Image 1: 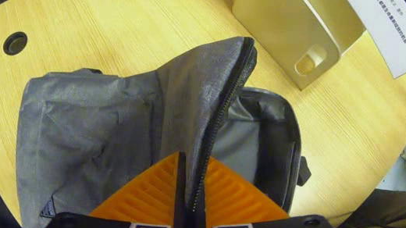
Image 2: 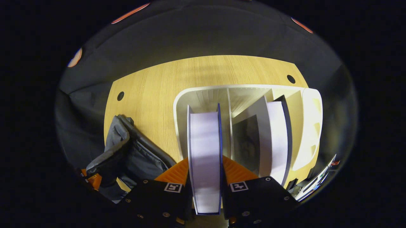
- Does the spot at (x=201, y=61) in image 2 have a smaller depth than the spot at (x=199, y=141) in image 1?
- no
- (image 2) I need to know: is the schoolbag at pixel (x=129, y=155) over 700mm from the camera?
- no
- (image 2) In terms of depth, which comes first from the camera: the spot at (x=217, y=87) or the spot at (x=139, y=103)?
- the spot at (x=217, y=87)
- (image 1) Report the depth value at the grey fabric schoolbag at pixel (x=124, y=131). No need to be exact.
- 326mm
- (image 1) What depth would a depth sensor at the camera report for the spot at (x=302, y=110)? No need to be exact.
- 412mm
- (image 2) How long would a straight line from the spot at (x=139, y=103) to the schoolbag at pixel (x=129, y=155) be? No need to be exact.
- 248mm
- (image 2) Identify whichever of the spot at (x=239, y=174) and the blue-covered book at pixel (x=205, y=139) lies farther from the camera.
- the blue-covered book at pixel (x=205, y=139)
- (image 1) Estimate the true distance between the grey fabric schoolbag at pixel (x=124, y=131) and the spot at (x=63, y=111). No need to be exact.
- 96mm
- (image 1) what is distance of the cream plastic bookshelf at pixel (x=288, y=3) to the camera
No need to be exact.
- 312mm
